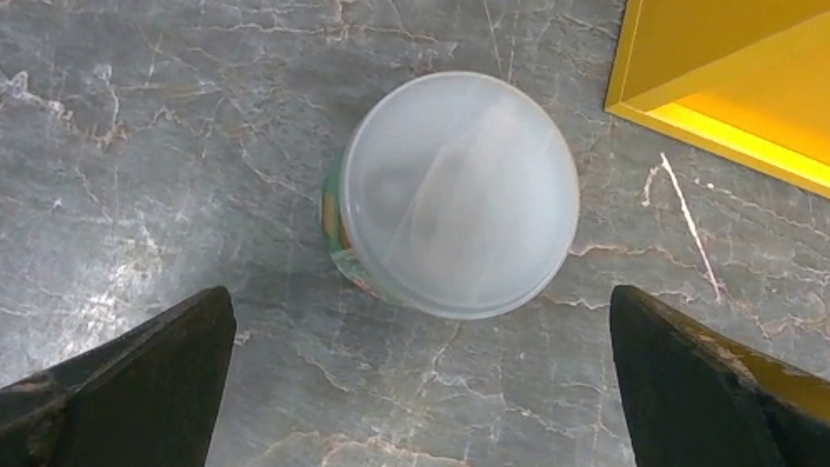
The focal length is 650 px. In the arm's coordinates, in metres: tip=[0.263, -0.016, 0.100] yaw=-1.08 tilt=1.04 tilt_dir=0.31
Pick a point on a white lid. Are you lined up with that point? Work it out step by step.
White lid: pixel (457, 175)
Going straight down, the gripper lands at: (393, 301)
Offset right in the picture ≈ 0.016 m
Offset up in the picture ≈ 0.034 m
Picture right, in the arm's axes = (cos(yaw), sin(yaw)) = (cos(-1.08), sin(-1.08)) = (0.471, -0.882)
Picture up, in the arm's axes = (-sin(yaw), cos(yaw)) = (0.882, 0.471)
Move = offset right × picture right + offset up × picture up = 0.016 × (0.471, -0.882) + 0.034 × (0.882, 0.471) = (0.038, 0.002) m
Goal = tip + move = (0.263, -0.016) + (0.038, 0.002) = (0.301, -0.014) m
Distance to move = √(0.038² + 0.002²) = 0.038 m
Lined up (within 0.02 m)? 0.038 ≥ 0.02, so no
